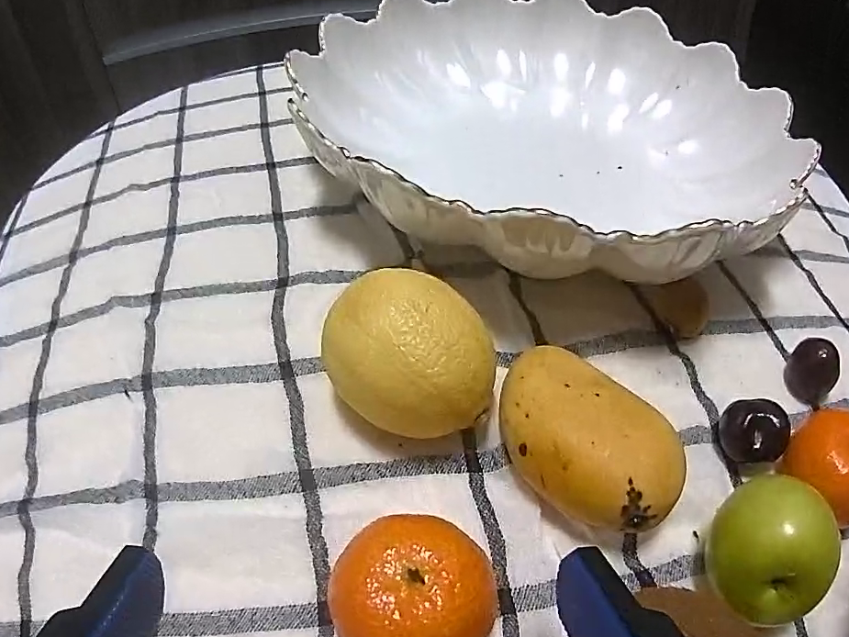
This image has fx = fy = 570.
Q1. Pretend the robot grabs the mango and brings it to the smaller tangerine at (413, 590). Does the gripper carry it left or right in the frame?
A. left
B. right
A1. A. left

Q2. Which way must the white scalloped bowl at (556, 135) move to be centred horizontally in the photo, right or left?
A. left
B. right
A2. A. left

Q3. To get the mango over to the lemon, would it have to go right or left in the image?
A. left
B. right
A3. A. left

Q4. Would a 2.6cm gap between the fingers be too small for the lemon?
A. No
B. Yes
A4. B. Yes

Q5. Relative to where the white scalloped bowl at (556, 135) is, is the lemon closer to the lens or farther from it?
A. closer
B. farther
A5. A. closer

